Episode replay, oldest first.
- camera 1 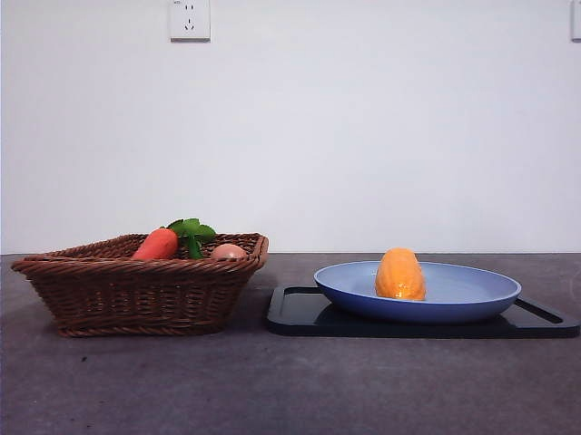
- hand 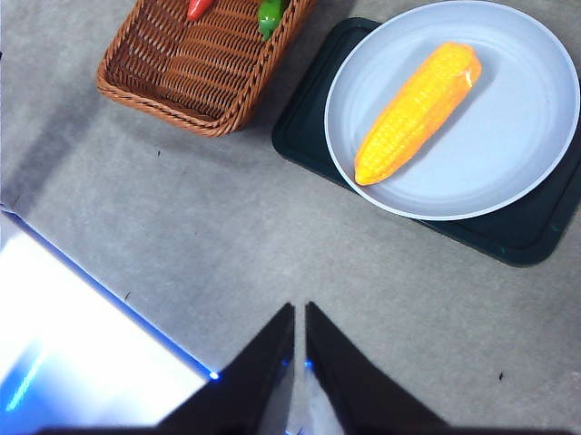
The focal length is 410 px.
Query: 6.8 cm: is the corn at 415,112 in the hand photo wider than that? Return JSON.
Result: {"estimate": false}
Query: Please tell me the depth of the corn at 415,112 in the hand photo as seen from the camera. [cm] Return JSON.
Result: {"estimate_cm": 32.7}
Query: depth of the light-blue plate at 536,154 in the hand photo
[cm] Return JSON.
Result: {"estimate_cm": 32.2}
